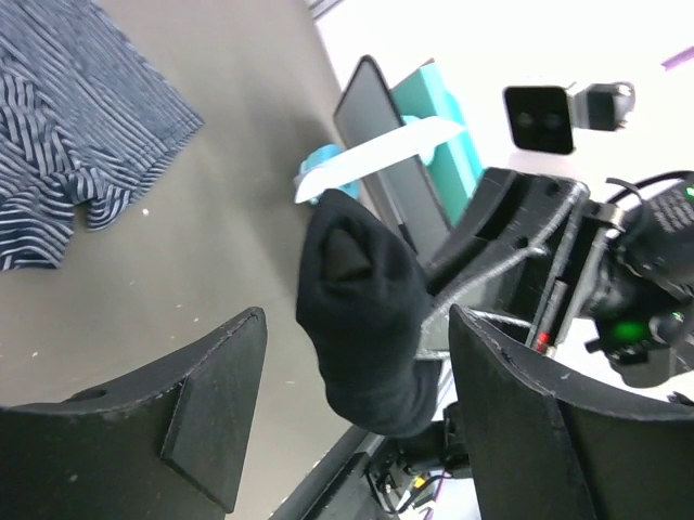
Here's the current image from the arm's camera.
Input: Checking: how far is the black cloth at (360, 313) from my camera right now? Roughly is fine. Reply in plain English.
Output: Maybe 15 cm.
